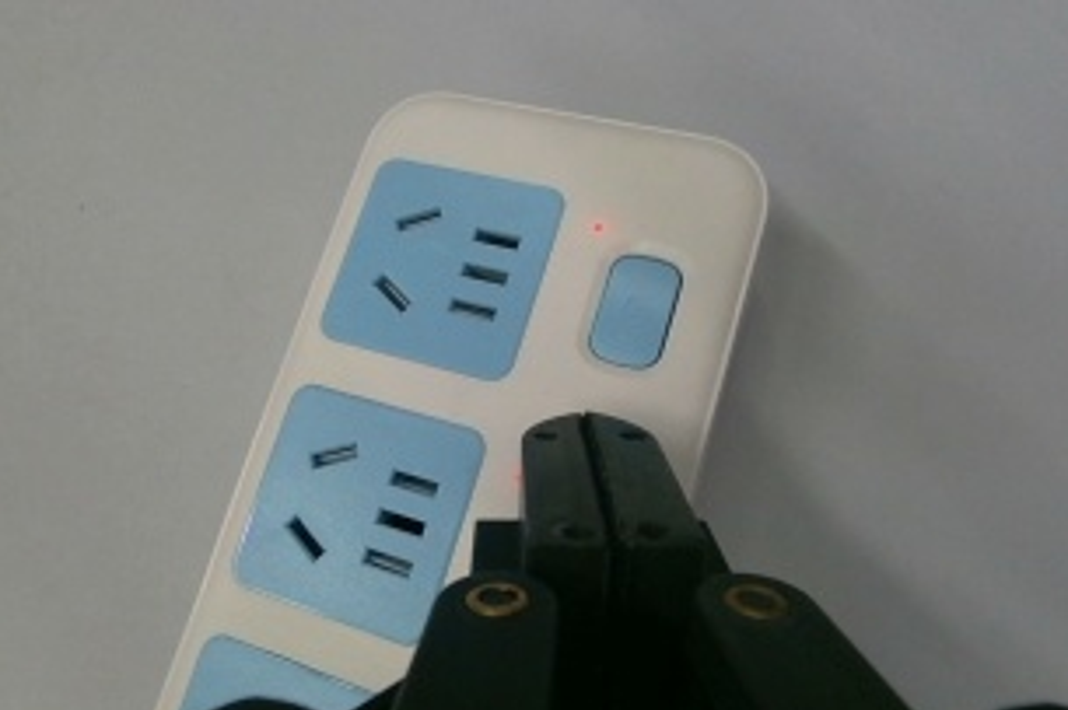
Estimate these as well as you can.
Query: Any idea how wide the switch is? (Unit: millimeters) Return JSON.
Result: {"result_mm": 11}
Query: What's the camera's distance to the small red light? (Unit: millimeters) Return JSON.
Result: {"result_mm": 121}
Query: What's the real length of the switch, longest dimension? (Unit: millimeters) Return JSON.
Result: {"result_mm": 18}
